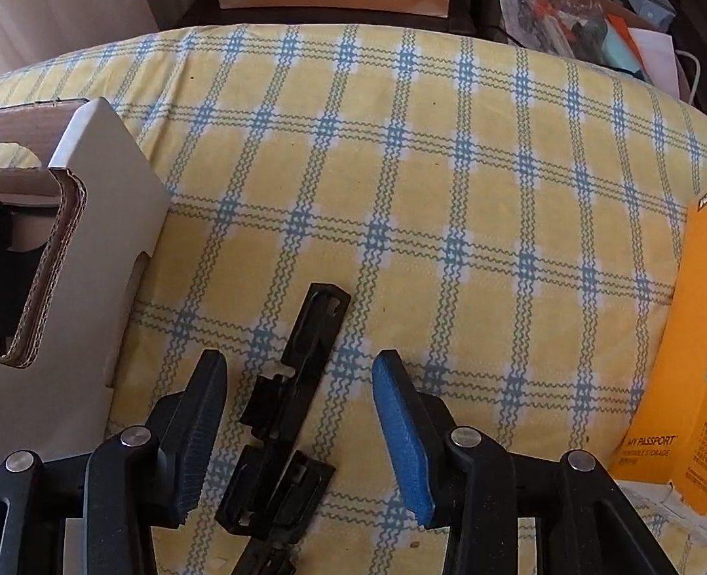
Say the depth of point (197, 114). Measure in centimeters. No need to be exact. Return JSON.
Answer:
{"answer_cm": 16}
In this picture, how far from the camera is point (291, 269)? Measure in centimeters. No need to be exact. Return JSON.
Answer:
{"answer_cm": 14}
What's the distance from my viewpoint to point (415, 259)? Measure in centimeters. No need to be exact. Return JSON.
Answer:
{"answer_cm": 14}
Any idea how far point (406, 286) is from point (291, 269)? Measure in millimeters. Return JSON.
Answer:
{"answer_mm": 41}
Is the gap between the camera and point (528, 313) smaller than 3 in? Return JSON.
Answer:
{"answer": false}
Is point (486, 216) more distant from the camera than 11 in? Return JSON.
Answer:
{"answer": false}
